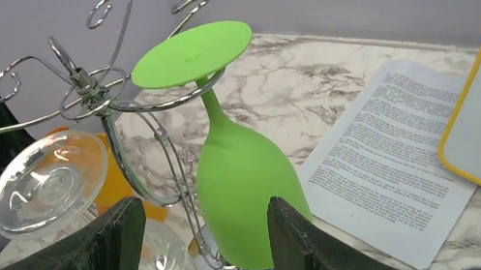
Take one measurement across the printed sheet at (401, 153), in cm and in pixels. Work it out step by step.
True span ≈ 20.8 cm
Endpoints: (339, 118), (473, 193)
Span in the image = √((473 - 339)² + (193 - 118)²) = 154 px
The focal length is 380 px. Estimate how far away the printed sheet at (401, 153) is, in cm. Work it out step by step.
Distance from the camera = focal length · true span / span in the image = 380 · 20.8 / 154 = 51.3 cm
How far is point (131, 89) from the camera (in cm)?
90.1
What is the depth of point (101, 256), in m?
0.095
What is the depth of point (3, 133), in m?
0.466
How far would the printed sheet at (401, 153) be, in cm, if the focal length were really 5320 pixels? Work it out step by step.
Distance from the camera = focal length · true span / span in the image = 5320 · 20.8 / 154 = 718.5 cm
